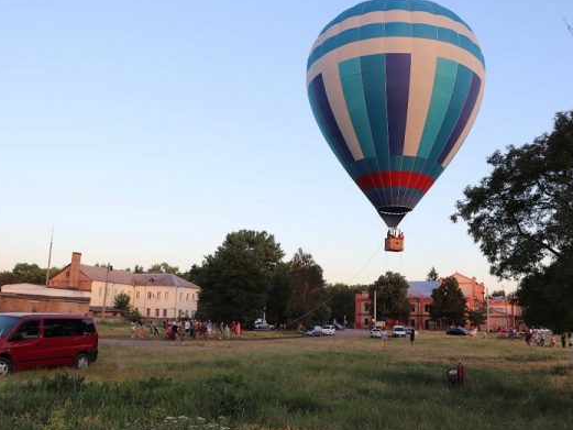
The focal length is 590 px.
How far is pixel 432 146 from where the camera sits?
2599cm

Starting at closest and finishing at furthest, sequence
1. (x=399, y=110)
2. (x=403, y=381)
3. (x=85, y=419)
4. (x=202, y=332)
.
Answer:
(x=85, y=419) < (x=403, y=381) < (x=399, y=110) < (x=202, y=332)

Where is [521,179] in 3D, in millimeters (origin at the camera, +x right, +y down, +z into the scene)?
(10395, -1555, 25962)

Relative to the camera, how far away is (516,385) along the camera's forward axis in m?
17.3

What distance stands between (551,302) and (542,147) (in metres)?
6.74

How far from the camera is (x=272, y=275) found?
226 ft

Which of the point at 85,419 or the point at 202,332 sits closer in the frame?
the point at 85,419

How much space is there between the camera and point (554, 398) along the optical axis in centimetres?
1445

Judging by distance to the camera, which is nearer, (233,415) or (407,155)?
(233,415)

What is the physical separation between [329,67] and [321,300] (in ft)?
181

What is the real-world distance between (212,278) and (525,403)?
1884 inches

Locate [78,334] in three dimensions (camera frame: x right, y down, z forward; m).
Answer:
(-6.76, 3.90, 19.36)

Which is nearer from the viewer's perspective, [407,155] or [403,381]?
[403,381]

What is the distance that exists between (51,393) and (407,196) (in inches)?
735

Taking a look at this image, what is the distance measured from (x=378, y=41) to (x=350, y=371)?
1407 cm

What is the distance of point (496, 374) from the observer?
20.8 meters

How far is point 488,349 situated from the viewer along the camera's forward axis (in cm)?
4263

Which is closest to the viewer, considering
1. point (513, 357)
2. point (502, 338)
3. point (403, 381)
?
point (403, 381)

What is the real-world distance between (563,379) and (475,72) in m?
13.8

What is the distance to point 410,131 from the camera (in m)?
25.5

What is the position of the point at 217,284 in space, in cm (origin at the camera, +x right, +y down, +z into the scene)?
(-693, 694, 5937)

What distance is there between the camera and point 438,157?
2644 centimetres

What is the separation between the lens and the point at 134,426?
8.92 metres
